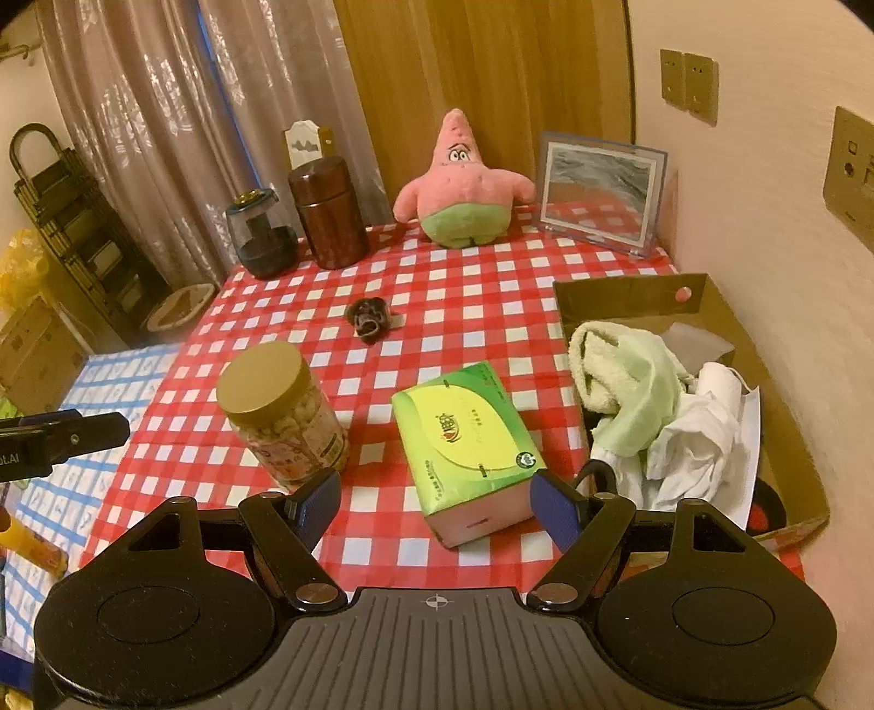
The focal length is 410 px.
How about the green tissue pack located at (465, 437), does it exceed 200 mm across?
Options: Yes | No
No

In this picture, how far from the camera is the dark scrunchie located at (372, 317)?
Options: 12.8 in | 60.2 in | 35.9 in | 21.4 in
21.4 in

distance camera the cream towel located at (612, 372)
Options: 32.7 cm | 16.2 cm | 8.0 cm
32.7 cm

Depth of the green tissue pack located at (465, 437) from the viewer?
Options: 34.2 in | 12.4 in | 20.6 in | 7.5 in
12.4 in

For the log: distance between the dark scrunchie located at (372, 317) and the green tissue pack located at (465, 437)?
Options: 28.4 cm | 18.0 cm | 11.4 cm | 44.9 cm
28.4 cm

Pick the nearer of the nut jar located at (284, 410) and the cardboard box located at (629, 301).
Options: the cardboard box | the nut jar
the nut jar

